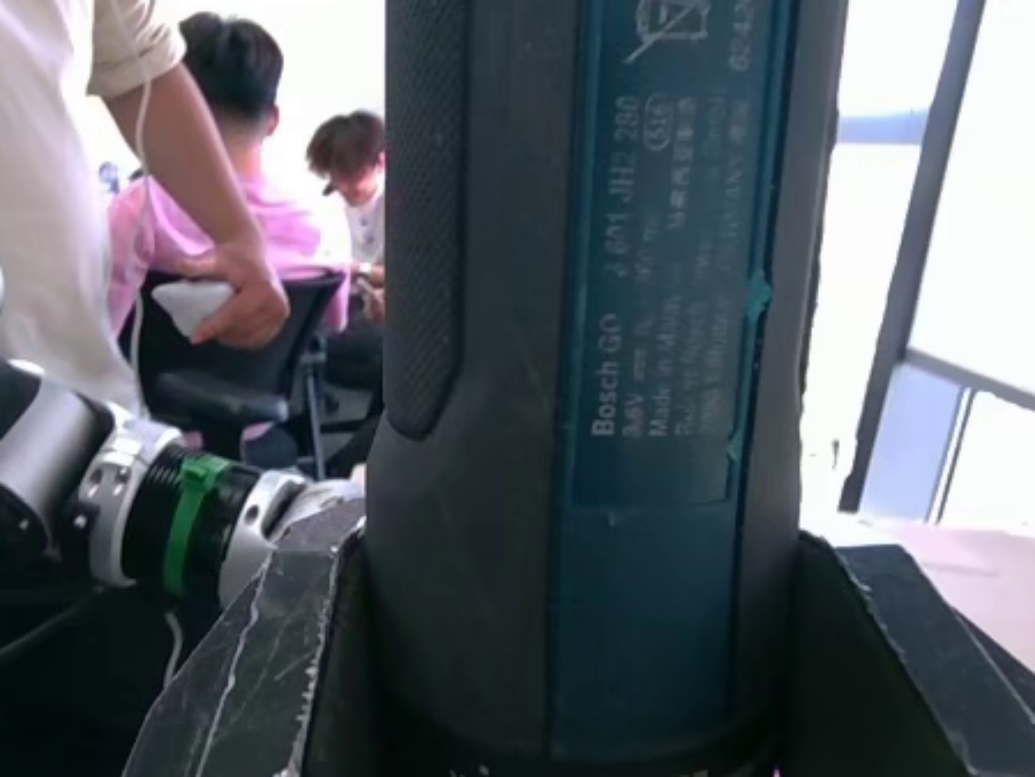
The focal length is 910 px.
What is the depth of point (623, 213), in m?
0.06
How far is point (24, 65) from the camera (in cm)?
75.3
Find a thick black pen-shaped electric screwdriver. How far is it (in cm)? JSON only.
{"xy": [614, 47], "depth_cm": 6.0}
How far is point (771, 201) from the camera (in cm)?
6.4
